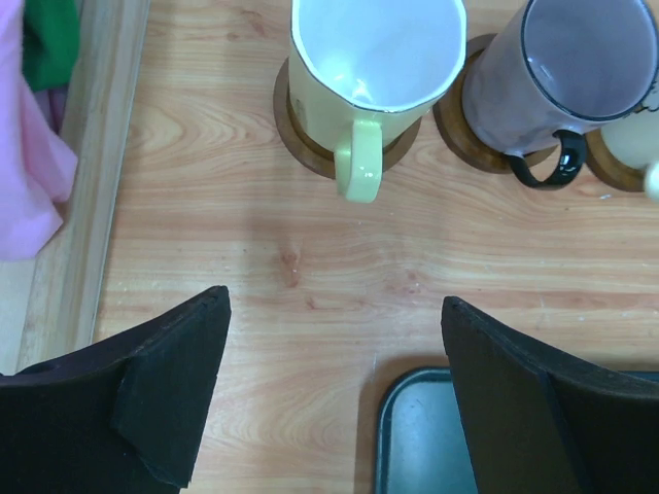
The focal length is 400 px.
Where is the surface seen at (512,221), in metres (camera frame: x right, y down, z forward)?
(0.139, -0.023, 0.316)

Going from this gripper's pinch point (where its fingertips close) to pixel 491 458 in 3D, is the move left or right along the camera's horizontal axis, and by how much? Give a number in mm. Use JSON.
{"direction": "right", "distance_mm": 40}

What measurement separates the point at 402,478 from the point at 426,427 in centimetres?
4.1

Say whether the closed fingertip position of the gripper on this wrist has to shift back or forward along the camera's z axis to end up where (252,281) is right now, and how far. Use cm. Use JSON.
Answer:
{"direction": "forward", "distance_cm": 13.6}

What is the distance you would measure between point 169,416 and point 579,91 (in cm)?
29.7

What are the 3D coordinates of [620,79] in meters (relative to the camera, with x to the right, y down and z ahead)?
(0.174, -0.104, 0.243)

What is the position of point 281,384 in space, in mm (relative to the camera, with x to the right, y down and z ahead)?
(-39, 95, 285)

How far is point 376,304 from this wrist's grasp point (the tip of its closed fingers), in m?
0.15

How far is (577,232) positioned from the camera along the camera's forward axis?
12.72 inches

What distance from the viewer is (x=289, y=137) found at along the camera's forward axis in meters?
0.28

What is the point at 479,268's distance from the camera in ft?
1.02

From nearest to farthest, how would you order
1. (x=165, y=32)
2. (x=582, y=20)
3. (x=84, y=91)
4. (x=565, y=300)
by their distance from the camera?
(x=84, y=91), (x=582, y=20), (x=165, y=32), (x=565, y=300)

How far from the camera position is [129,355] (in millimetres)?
83

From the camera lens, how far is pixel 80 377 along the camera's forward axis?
0.07 m

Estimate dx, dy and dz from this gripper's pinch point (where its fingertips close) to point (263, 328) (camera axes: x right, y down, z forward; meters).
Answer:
(-0.051, 0.037, 0.136)

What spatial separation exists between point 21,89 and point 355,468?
0.30m

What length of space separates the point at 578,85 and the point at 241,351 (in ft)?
0.95

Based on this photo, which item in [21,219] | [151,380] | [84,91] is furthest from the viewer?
[84,91]

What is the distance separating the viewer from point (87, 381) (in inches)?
2.60

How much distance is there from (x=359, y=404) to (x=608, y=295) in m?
0.22

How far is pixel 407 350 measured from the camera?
11.78 inches

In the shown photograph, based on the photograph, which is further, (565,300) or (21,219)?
(565,300)

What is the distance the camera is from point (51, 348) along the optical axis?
0.726 feet

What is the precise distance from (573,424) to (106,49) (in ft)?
0.93

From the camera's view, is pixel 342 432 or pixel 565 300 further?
pixel 565 300

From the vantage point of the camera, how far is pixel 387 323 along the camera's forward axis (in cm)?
29.8

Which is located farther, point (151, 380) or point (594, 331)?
point (594, 331)
